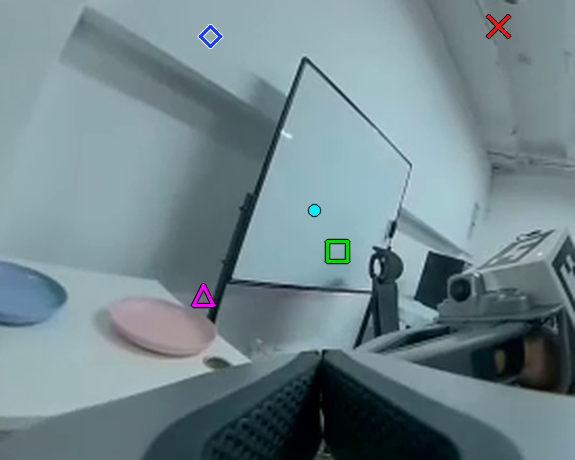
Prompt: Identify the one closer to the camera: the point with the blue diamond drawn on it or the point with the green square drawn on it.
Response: point with the blue diamond drawn on it

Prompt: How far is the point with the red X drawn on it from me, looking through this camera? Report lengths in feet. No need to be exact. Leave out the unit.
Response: 7

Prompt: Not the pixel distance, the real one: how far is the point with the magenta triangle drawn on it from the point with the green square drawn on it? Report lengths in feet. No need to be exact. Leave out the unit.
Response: 2

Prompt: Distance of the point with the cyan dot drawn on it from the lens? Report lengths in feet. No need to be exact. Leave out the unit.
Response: 5

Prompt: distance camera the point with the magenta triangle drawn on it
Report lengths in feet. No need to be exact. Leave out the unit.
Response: 5

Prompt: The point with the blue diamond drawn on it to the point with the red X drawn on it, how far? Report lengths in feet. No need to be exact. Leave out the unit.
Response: 9

